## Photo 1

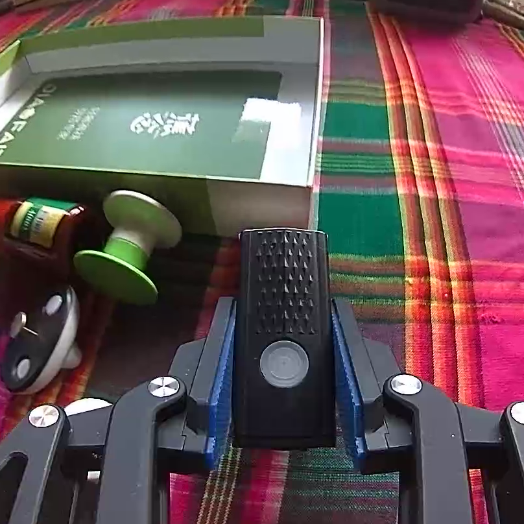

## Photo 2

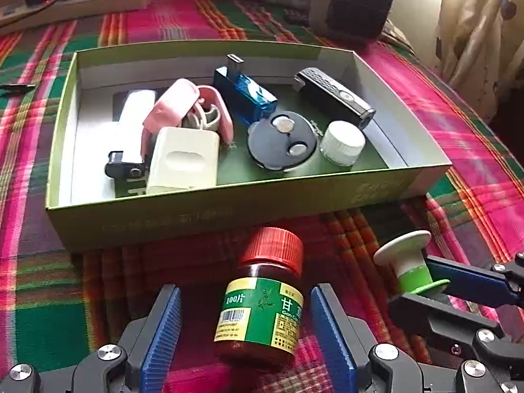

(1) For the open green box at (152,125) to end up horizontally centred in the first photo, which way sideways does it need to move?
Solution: right
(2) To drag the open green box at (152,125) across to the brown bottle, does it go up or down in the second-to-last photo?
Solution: down
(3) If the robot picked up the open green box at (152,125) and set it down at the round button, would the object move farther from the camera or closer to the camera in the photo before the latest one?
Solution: closer
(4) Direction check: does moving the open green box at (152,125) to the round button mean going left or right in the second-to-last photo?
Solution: right
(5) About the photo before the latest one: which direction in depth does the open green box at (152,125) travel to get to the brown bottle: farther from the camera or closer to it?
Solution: closer
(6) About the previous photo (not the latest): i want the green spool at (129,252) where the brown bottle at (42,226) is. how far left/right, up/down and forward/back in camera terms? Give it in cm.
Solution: left 3.6, up 0.9, back 0.3
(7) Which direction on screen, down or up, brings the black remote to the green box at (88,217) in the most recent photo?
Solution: down
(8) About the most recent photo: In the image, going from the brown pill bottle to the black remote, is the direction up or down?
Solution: up
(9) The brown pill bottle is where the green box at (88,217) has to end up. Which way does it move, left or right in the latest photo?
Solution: right
